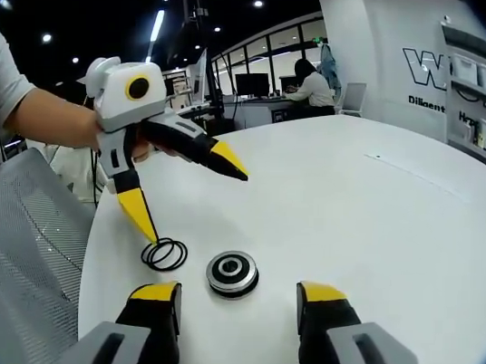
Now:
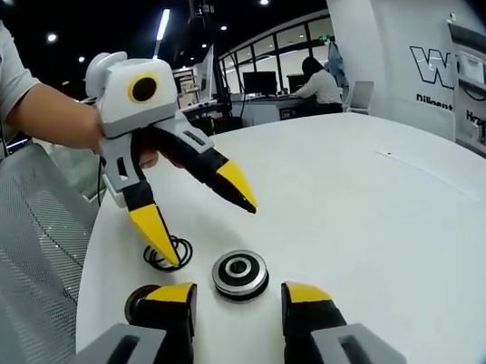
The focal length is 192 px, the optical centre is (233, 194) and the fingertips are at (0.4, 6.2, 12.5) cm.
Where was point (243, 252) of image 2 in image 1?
[235, 252]
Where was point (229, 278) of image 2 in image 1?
[222, 276]
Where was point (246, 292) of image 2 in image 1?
[238, 289]
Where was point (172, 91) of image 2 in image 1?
[163, 89]
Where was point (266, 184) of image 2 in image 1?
[259, 182]
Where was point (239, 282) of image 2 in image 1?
[231, 280]
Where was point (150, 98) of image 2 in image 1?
[144, 95]
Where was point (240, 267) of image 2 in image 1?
[232, 266]
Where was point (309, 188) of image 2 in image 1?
[299, 190]
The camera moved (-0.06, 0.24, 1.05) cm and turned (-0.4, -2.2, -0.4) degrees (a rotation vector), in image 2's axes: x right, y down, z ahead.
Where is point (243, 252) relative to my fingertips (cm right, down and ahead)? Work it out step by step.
Same point in image 1: (235, 252)
Lens distortion: small
Without the rotation = (235, 252) rotated by (0.4, 2.2, 0.4) degrees = (242, 251)
Disparity in x = 242 - 243 = -1 px, too small to triangulate
Depth ~ 15.5 cm
Right of the camera = (x - centre x) * depth / focal length = (243 - 233) * 15.5 / 192 = 0.8 cm
Down from the camera = (y - centre y) * depth / focal length = (252 - 194) * 15.5 / 192 = 4.7 cm
From the fingertips = (right, down, depth) - fingertips = (0.8, 4.7, 15.5) - (0.4, 6.2, 12.5) = (0.4, -1.5, 3.0) cm
Would the fingertips close on that exact spot? no
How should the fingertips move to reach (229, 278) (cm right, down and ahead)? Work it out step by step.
Same point in image 1: (222, 276)
Lens distortion: small
Without the rotation = (222, 276) rotated by (0.4, 2.2, 0.4) degrees = (229, 274)
Disparity in y = 274 - 278 = -4 px, too small to triangulate
Depth ~ 13.5 cm
Right of the camera ~ -0.3 cm
Down from the camera ~ 6.3 cm
From the fingertips = (right, down, depth) - fingertips = (-0.3, 6.3, 13.5) - (0.4, 6.2, 12.5) = (-0.7, 0.1, 1.0) cm
Would the fingertips close on that exact spot? maybe
